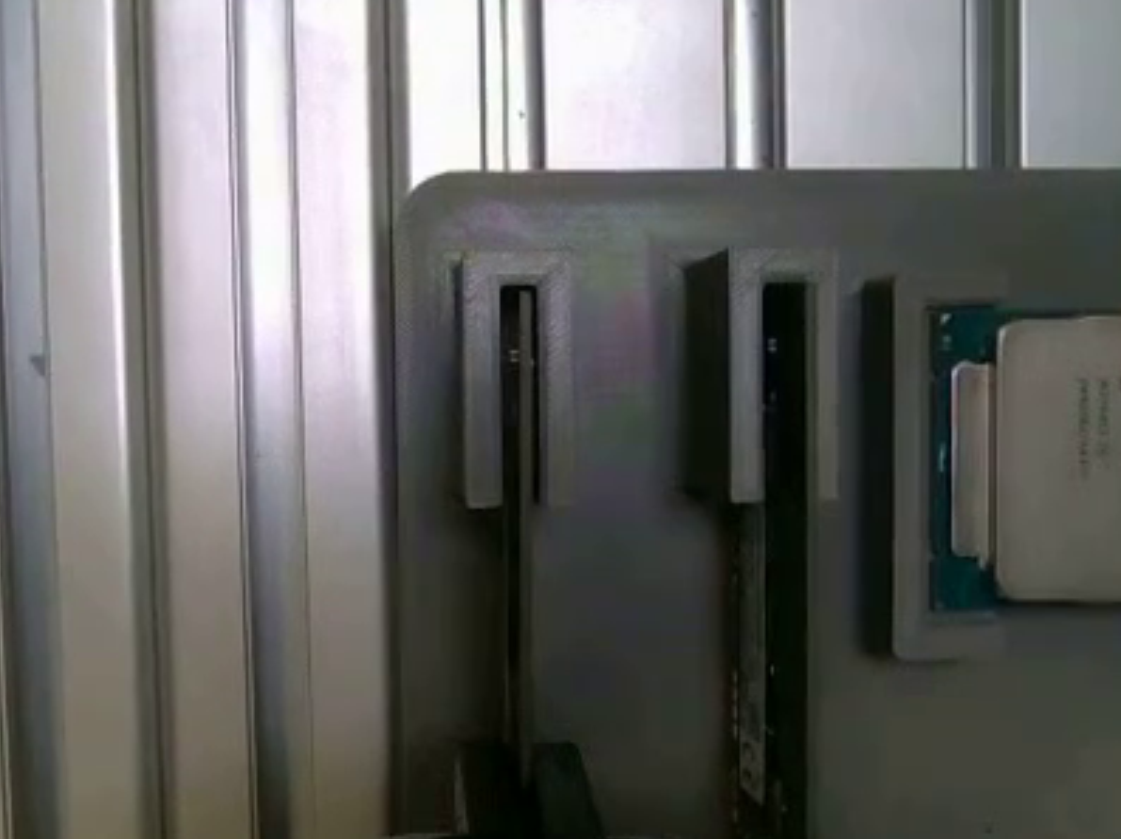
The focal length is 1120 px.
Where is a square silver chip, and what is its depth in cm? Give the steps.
Pixel: (1116, 405)
Opposite edges: (1118, 317), (1118, 600)
Apparent size = 600 - 317 = 283 px
Real size ≈ 4.2 cm
Distance = focal length · real size / apparent size = 1120 · 4.2 / 283 = 16.6 cm
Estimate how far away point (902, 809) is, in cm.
17.7
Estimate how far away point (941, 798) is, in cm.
17.7
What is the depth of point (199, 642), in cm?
18.1
